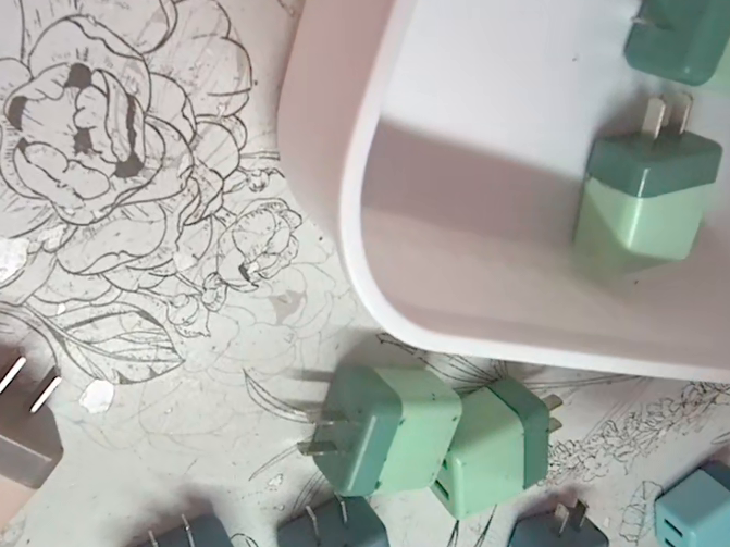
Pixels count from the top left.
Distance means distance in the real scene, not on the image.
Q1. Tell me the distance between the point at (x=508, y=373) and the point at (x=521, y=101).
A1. 0.118 meters

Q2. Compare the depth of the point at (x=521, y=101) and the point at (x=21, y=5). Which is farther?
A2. the point at (x=521, y=101)

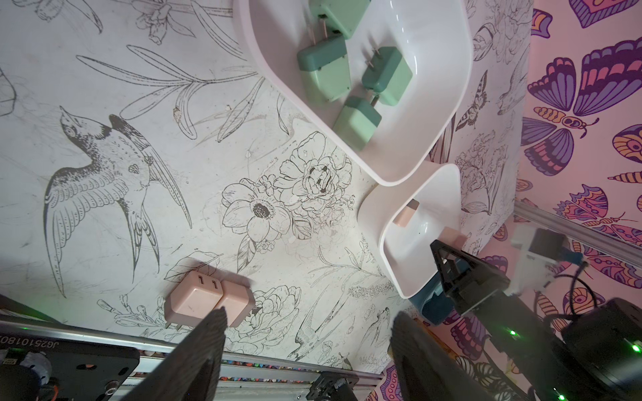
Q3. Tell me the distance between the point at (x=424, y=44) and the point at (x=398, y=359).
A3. 0.297 meters

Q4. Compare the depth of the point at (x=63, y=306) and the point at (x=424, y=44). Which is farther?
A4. the point at (x=424, y=44)

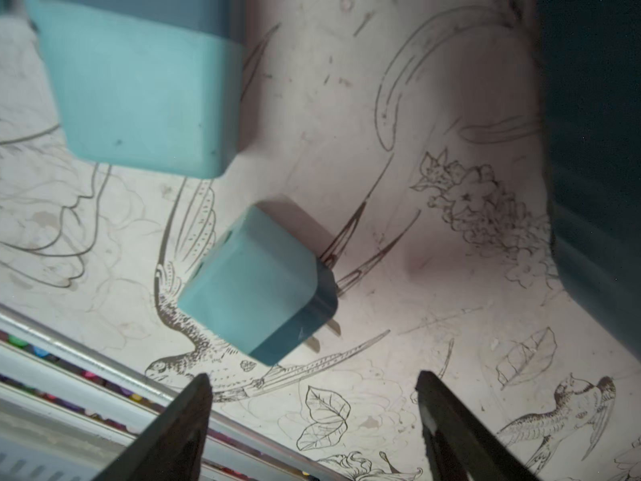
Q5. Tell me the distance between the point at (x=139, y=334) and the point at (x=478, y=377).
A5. 0.189 meters

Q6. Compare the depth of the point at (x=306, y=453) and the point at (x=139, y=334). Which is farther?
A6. the point at (x=306, y=453)

